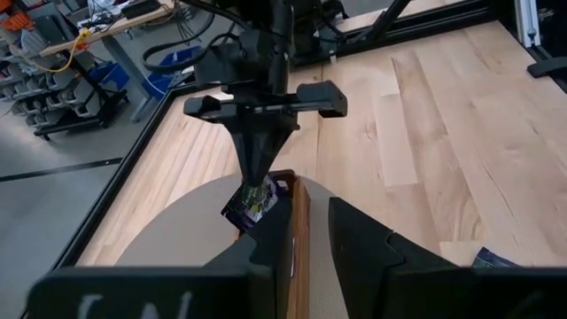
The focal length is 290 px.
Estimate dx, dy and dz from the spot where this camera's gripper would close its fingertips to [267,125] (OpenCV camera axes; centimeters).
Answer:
(-2.8, -5.6, 18.4)

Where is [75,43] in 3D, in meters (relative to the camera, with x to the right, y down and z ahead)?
(-1.538, -0.865, 2.077)

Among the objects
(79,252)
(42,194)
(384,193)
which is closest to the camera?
(384,193)

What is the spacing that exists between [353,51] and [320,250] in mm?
443

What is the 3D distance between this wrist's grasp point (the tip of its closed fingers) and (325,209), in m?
0.270

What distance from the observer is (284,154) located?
468 millimetres

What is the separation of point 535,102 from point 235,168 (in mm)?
442

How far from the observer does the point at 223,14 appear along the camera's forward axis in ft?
0.883

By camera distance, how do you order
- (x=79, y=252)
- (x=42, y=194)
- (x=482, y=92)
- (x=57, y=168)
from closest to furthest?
(x=482, y=92) < (x=79, y=252) < (x=42, y=194) < (x=57, y=168)

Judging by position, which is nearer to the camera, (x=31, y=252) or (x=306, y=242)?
(x=306, y=242)

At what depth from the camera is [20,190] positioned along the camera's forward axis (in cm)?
248.0

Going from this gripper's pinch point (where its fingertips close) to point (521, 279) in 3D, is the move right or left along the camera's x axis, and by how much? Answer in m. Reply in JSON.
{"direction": "right", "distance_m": 0.019}

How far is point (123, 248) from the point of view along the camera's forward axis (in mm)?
442

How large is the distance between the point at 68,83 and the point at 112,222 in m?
2.720

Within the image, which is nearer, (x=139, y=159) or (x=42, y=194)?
(x=139, y=159)

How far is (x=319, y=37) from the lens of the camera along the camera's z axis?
0.624m

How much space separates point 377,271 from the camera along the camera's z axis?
0.205 ft

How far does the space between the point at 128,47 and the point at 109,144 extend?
2.010 meters

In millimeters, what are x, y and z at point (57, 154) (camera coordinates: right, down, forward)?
(-2198, -71, 2727)

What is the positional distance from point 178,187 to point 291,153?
0.206 meters

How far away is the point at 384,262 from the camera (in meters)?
0.060

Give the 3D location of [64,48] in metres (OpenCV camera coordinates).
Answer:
(-1.673, -0.858, 2.141)

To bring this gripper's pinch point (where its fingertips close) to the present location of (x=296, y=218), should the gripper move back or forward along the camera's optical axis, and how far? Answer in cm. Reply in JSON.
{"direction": "forward", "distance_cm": 21.0}

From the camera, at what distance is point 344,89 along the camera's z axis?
535 millimetres

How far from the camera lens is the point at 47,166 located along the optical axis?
2.622m

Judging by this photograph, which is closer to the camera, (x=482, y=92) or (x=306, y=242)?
(x=306, y=242)

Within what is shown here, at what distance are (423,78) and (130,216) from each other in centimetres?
55.2
